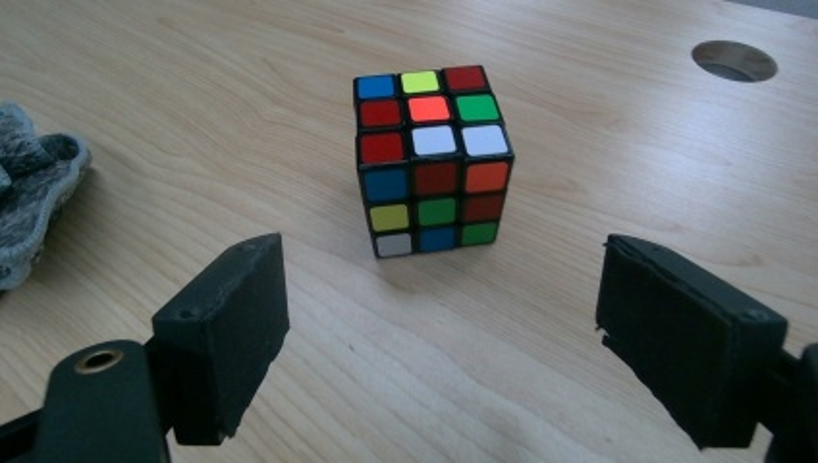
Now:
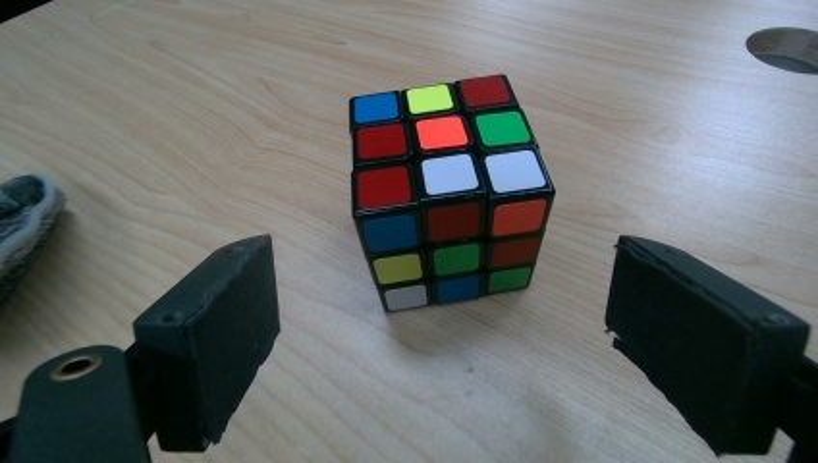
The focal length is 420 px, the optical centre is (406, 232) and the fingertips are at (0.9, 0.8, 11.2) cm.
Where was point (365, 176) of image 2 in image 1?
[367, 139]
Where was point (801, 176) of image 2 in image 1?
[720, 164]
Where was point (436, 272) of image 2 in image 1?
[420, 223]
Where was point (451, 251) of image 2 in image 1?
[433, 204]
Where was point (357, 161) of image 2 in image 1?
[361, 127]
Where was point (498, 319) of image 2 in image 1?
[469, 266]
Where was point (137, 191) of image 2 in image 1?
[155, 154]
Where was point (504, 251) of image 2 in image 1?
[474, 207]
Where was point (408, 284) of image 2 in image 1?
[396, 232]
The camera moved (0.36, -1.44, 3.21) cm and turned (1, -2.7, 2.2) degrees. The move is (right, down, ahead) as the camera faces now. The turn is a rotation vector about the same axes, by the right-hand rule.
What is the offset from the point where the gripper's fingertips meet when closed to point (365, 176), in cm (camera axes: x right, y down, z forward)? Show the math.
In image 1: (367, 139)
Lens distortion: small
Corrected for the turn = (367, 139) rotated by (-1, 2.7, -2.2) degrees = (384, 148)
Parallax in y = 148 - 176 = -28 px
Pixels from centre = 148 - 232 = -84 px
Depth = (focal length × move down - pixels from centre × move ahead) / parallax = (420 × (-1.44) - (-84) × 3.21) / (-28) = (-604.8 - (-269.64)) / (-28) = -335.16 / (-28) = 12.0 cm
Right of the camera = (x - centre x) × depth / focal length = (365 - 406) × 12.0 / 420 = -1.2 cm
Down from the camera = (y - centre y) × depth / focal length = (176 - 232) × 12.0 / 420 = -1.6 cm
From the fingertips = (right, down, depth) - fingertips = (-1.2, -1.6, 12.0) - (0.9, 0.8, 11.2) = (-2.1, -2.4, 0.8) cm
Would closing now pinch that exact spot? no
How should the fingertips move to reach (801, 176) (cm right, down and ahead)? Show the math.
In image 1: (720, 164)
Lens distortion: small
Corrected for the turn = (720, 164) rotated by (-1, 2.7, -2.2) degrees = (748, 156)
Parallax in x = 748 - 801 = -53 px
Pixels from centre = 748 - 406 = 342 px
Depth = (focal length × move right - pixels from centre × move ahead) / parallax = (420 × 0.36 - 342 × 3.21) / (-53) = (151.2 - 1097.82) / (-53) = -946.62 / (-53) = 17.9 cm
Right of the camera ≈ 17.0 cm
Down from the camera ≈ -2.4 cm
From the fingertips = (right, down, depth) - fingertips = (17.0, -2.4, 17.9) - (0.9, 0.8, 11.2) = (16.1, -3.2, 6.7) cm
Would closing now pinch that exact spot? no
